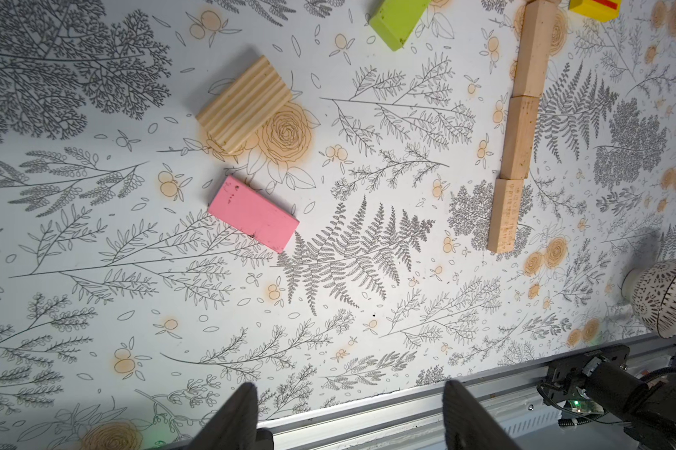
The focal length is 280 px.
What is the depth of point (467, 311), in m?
0.33
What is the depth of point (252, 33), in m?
0.19
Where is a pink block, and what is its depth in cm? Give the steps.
Location: (252, 214)
Edges: (217, 192), (291, 237)
Apparent size = √((291 - 217)² + (237 - 192)²) = 87 px
True size ≈ 6.0 cm
Distance from the camera = focal length × true size / apparent size = 280 × 6.0 / 87 = 19.3 cm
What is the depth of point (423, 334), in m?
0.32
